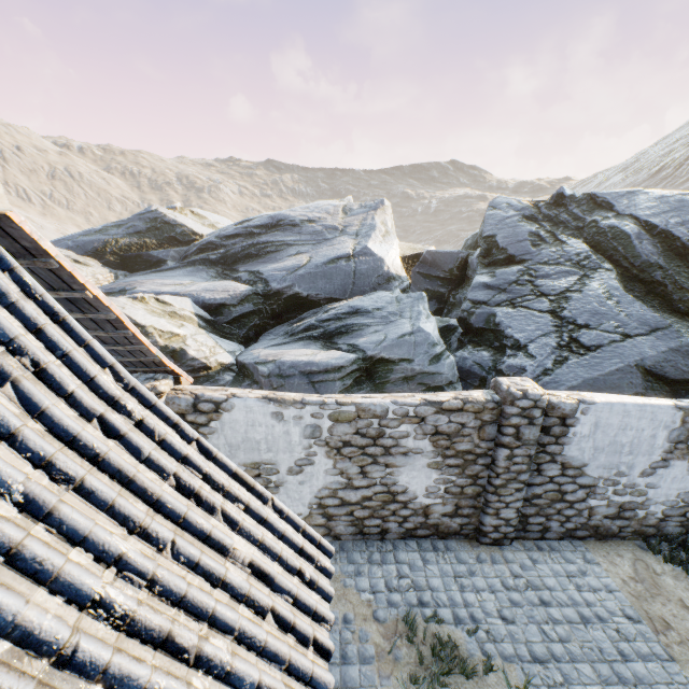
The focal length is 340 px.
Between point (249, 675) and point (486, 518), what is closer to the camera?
point (249, 675)

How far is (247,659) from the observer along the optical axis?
6.25 feet

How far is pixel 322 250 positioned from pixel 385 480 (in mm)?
11843

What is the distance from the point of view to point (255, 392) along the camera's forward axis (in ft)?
19.2

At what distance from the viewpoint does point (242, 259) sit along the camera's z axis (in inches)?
707

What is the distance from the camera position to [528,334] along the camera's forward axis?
9.80 m

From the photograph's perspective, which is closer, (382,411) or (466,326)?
(382,411)

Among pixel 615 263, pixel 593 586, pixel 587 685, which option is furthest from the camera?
pixel 615 263

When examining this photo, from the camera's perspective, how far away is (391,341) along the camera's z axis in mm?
9734

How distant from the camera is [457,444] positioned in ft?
19.7

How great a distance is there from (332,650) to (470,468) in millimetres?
4508

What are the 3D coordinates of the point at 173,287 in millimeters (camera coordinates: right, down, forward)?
(-7128, -2361, 14391)

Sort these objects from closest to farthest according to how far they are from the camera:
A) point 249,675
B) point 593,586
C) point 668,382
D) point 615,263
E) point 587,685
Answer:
point 249,675 < point 587,685 < point 593,586 < point 668,382 < point 615,263

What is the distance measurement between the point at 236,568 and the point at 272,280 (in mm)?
12483

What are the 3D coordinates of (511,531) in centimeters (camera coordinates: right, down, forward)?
(316, 353, 651)

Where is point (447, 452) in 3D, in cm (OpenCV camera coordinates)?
(181, 190, 605)

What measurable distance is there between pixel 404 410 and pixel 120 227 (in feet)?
74.7

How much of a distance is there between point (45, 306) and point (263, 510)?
207cm

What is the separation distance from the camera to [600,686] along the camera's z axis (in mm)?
4598

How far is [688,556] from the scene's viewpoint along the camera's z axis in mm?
6500

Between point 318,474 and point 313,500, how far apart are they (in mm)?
576

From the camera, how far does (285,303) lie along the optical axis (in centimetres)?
1415
